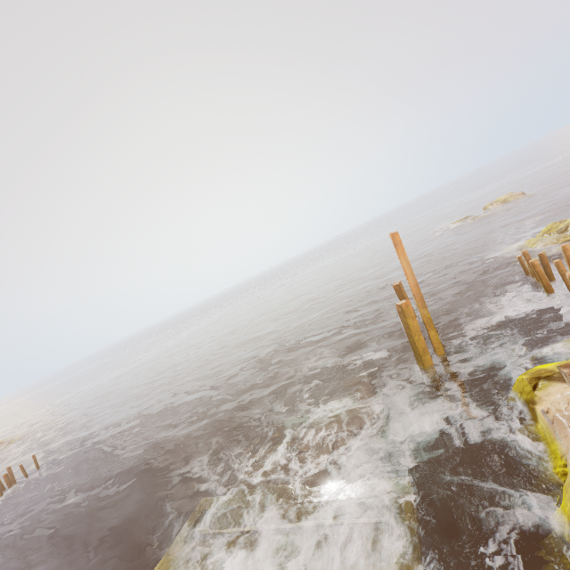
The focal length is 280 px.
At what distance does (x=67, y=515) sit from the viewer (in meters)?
14.5

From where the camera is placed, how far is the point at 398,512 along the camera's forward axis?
247 inches

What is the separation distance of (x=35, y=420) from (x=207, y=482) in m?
61.9

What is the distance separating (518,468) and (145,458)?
17.9m

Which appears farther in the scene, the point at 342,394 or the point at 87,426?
the point at 87,426

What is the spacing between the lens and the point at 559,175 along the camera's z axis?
44406 mm

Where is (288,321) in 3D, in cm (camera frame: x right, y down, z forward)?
(37, 441, 3403)

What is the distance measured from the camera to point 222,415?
17.4m

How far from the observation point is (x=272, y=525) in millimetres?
7500

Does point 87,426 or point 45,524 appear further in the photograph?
point 87,426

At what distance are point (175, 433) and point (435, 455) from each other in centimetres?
1560

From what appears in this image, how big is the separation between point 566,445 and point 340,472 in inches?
210

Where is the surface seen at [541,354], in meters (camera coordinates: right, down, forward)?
(7.88, 2.14, 8.74)

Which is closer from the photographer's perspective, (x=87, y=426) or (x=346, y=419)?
(x=346, y=419)

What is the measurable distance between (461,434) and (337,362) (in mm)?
8777

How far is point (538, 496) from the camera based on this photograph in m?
5.76

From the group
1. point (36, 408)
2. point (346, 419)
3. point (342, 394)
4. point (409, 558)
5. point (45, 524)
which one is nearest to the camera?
point (409, 558)

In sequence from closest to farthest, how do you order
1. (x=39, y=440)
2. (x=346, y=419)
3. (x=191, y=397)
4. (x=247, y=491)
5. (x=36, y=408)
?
(x=247, y=491)
(x=346, y=419)
(x=191, y=397)
(x=39, y=440)
(x=36, y=408)

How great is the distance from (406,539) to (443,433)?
3961 millimetres

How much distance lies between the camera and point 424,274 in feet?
86.8

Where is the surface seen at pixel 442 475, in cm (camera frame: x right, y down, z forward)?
(416, 503, 754)

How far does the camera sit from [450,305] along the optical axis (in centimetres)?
1748

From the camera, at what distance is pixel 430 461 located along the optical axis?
805 centimetres
